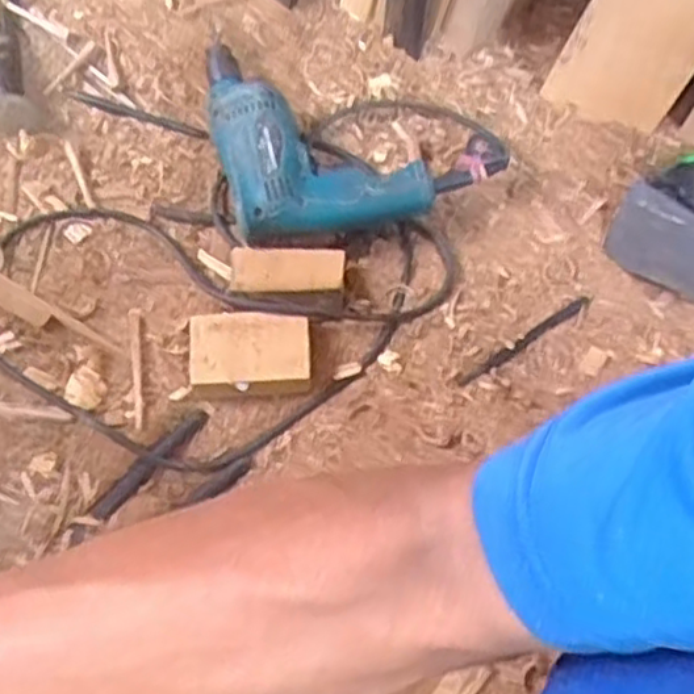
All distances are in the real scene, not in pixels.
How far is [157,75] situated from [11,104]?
13.6cm

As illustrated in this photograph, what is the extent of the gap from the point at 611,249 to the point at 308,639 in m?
0.55

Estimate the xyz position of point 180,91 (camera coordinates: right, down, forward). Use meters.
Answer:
(-0.159, -0.245, 0.835)

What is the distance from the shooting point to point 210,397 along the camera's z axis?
2.351ft

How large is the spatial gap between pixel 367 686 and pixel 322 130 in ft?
1.94

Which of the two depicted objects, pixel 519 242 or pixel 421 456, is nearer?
pixel 421 456

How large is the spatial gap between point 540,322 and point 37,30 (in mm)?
554

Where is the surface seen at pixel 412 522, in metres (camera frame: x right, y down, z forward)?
(0.021, 0.058, 0.298)

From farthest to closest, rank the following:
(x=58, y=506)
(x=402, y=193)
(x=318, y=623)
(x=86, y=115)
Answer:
(x=86, y=115)
(x=402, y=193)
(x=58, y=506)
(x=318, y=623)

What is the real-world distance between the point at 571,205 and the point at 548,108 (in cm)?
10.4

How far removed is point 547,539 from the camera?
273 mm

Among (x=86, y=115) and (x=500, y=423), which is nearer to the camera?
(x=500, y=423)

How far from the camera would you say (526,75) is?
0.84m

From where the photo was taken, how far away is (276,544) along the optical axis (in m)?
0.29

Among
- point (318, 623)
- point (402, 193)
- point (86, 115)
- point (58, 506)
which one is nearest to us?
point (318, 623)

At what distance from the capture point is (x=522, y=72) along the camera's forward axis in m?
0.83

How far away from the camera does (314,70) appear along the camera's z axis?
85.7 centimetres

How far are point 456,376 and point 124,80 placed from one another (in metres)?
0.42

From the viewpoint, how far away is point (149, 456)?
681mm

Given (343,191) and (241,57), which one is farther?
(241,57)

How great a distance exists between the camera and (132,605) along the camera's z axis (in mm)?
285

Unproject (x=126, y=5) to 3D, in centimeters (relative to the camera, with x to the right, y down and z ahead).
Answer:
(-21.8, -33.7, 85.4)

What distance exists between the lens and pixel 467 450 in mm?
697
